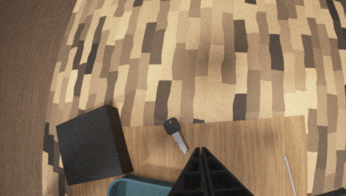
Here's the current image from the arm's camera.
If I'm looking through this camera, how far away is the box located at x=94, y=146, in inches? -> 9.0 inches
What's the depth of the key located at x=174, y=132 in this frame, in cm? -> 23.6 centimetres
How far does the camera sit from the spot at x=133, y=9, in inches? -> 11.8 inches
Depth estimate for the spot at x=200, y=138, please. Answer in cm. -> 23.0 centimetres
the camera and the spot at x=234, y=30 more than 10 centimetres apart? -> Yes
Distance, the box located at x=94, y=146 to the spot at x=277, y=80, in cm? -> 24.8 centimetres
